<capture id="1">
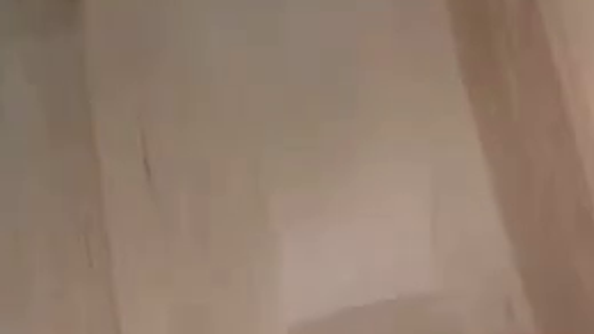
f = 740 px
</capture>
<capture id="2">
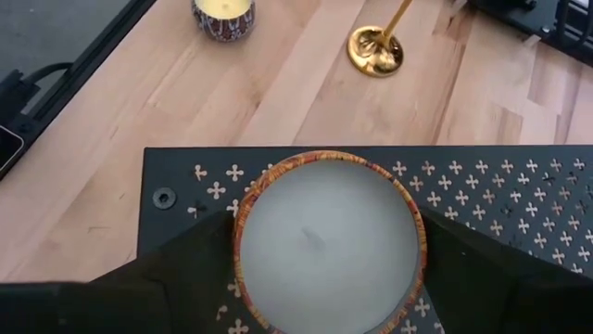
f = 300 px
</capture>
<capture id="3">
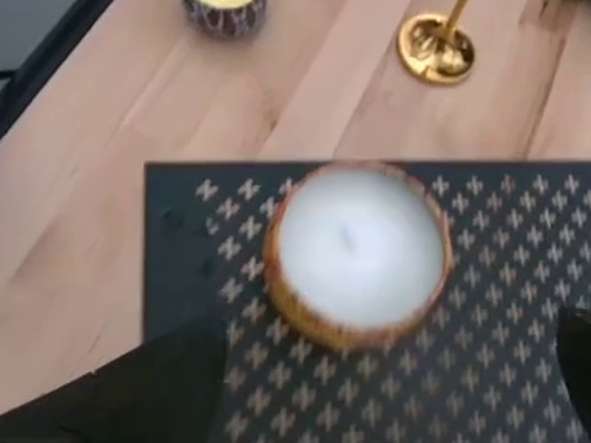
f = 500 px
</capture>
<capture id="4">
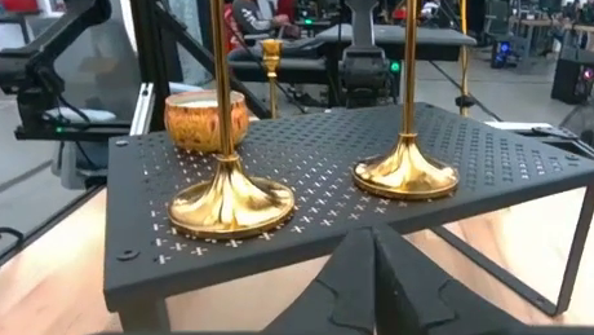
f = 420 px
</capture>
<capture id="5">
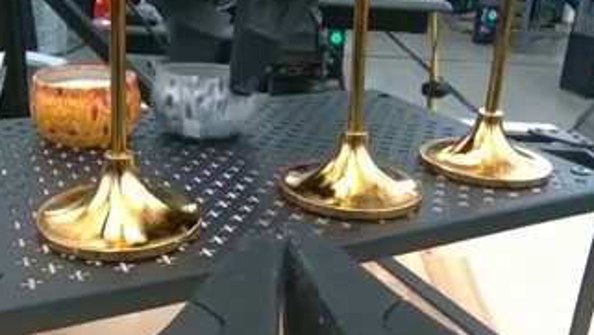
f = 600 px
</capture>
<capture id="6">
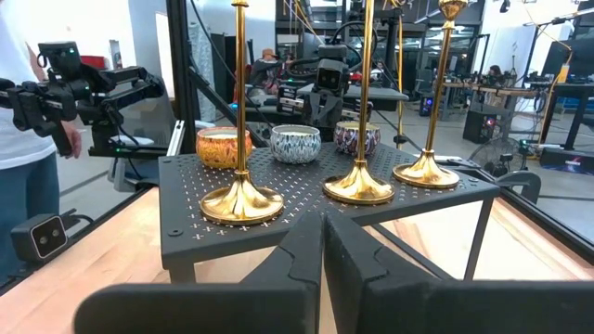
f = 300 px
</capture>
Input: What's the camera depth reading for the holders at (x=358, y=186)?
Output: About 268 mm
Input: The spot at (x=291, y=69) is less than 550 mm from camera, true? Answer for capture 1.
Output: Yes
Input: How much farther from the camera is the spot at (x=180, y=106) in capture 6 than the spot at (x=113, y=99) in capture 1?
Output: 503 mm
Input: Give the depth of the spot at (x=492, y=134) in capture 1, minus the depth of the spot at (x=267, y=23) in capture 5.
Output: -125 mm
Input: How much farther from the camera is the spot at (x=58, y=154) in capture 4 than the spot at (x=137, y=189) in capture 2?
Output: 1659 mm
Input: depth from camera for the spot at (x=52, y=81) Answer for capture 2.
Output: About 266 mm
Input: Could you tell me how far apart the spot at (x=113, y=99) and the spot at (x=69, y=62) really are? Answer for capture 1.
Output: About 19 mm
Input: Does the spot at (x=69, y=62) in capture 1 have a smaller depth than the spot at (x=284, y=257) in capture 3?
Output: No
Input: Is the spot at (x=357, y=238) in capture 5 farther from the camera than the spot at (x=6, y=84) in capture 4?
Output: No
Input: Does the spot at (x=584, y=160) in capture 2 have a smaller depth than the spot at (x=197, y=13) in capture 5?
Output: Yes
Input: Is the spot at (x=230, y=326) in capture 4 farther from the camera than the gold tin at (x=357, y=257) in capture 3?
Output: Yes
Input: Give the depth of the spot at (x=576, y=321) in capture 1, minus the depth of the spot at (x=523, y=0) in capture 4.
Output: -4692 mm
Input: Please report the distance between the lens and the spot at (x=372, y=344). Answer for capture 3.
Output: About 185 mm
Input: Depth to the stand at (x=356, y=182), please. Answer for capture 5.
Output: About 275 mm
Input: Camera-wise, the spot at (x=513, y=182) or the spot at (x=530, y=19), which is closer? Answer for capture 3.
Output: The spot at (x=513, y=182)
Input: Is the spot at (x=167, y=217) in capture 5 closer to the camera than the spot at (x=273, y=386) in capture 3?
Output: No
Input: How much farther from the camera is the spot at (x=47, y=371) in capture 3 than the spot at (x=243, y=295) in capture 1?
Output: 83 mm
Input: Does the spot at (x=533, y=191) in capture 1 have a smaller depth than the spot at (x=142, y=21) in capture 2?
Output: Yes
